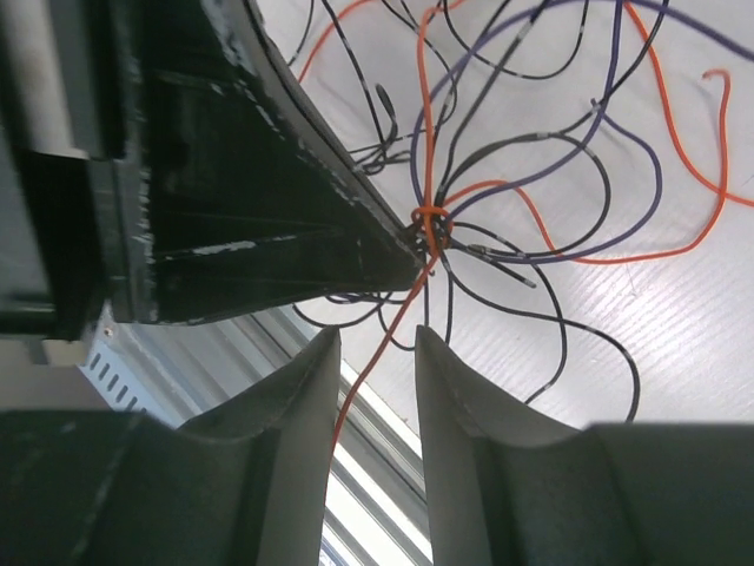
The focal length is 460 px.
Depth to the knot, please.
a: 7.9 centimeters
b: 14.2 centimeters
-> b: 14.2 centimeters
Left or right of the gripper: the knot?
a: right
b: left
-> a: right
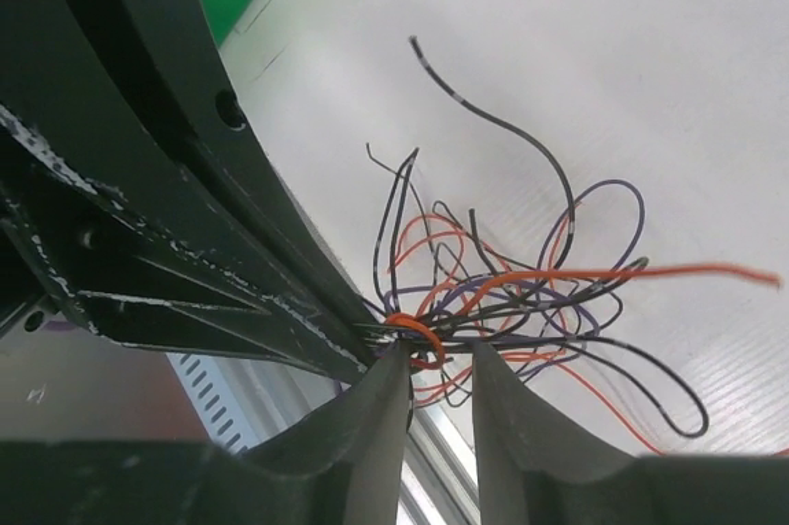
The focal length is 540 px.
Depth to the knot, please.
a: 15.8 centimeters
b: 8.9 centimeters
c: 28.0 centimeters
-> a: 15.8 centimeters
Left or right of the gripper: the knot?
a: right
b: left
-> b: left
